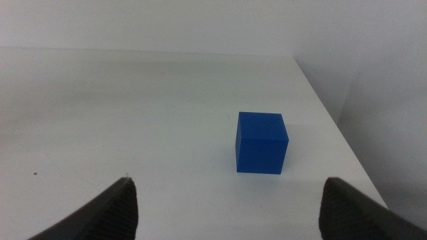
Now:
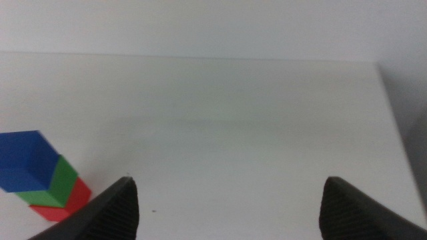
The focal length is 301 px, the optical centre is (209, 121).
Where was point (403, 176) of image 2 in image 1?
[327, 128]
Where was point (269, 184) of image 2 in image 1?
[187, 141]
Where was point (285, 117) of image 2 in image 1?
[205, 91]
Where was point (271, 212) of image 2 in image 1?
[189, 164]
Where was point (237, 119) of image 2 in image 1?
[153, 92]
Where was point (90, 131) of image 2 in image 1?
out of view
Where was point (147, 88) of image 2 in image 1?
[49, 70]
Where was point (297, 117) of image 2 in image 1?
[218, 90]
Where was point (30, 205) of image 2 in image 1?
out of view
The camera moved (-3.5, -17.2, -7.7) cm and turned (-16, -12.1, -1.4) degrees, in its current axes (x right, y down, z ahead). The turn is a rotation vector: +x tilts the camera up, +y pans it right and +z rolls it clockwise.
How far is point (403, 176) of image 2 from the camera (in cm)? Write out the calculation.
Match in image 1: (327, 128)
Lens distortion: small
Without the rotation = (327, 128) rotated by (16, 12.1, 1.4) degrees = (415, 42)
Disparity in y = 42 − 176 = -134 px
Pixels from centre = 42 − 121 = -79 px
Depth = (focal length × move down − pixels from centre × move ahead) ÷ disparity = (301 × (-17.2) − (-79) × (-7.7)) ÷ (-134) = (-5177.2 − 608.3) ÷ (-134) = -5785.5 ÷ (-134) = 43.2 cm
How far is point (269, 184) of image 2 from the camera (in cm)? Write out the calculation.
Match in image 1: (187, 141)
Lens distortion: small
Without the rotation = (187, 141) rotated by (16, 12.1, 1.4) degrees = (252, 56)
Disparity in y = 56 − 184 = -128 px
Pixels from centre = 56 − 121 = -65 px
Depth = (focal length × move down − pixels from centre × move ahead) ÷ disparity = (301 × (-17.2) − (-65) × (-7.7)) ÷ (-128) = (-5177.2 − 500.5) ÷ (-128) = -5677.7 ÷ (-128) = 44.4 cm
